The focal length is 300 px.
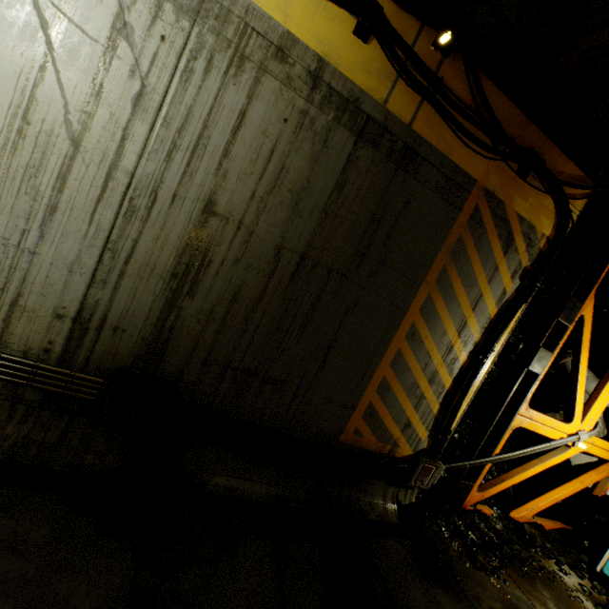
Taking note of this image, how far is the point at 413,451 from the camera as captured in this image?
539 cm

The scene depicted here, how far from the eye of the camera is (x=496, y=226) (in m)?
4.66

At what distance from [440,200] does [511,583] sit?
6.34 meters

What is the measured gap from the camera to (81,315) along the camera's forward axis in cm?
340

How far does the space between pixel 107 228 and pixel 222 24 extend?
7.90 ft

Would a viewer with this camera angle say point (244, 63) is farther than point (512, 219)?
No

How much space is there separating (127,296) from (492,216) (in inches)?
202

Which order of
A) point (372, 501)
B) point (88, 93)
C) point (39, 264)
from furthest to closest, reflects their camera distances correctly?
point (372, 501)
point (39, 264)
point (88, 93)

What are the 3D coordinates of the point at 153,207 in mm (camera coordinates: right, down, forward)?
(-1649, -1056, 3330)

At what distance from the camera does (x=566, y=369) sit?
28.0 feet

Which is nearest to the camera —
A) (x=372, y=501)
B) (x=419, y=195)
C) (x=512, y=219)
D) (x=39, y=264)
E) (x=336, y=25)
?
(x=39, y=264)

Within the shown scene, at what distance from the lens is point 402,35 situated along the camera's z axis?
3.59 m

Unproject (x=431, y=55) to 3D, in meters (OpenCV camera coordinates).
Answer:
(1.56, -3.06, 3.74)

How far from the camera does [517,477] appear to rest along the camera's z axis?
6480 mm

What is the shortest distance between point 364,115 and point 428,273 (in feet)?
7.55

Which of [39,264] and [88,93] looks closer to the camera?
[88,93]

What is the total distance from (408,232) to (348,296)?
48.3 inches

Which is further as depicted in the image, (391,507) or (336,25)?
(391,507)

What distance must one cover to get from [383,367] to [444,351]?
1121 mm

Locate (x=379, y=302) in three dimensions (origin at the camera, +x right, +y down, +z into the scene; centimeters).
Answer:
(108, -3, 442)

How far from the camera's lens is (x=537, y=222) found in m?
4.86

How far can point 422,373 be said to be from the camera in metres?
4.99

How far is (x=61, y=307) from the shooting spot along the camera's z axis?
10.9ft
